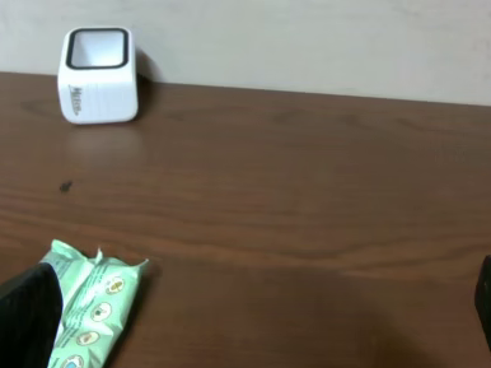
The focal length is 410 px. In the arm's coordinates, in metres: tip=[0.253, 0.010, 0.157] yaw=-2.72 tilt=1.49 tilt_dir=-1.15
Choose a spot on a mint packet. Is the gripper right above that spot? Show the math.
Mint packet: pixel (99, 280)
Where the gripper would land: below the image
Gap right in the image ≈ -0.102 m
Gap up in the image ≈ 0.126 m
Image right, in the arm's axes = (cos(yaw), sin(yaw)) = (cos(-2.72), sin(-2.72)) = (-0.912, -0.409)
Image up, in the arm's axes = (-sin(yaw), cos(yaw)) = (0.409, -0.912)
Move = gap right * image right + gap up * image up = -0.102 * (-0.912, -0.409) + 0.126 * (0.409, -0.912) = (0.145, -0.073) m
New position = tip + move = (0.253, 0.010) + (0.145, -0.073) = (0.398, -0.063) m
Length of the move = sqrt(0.145^2 + (-0.073)^2) = 0.162 m
Lined up (within 0.02 m)? 0.162 >= 0.02, so no
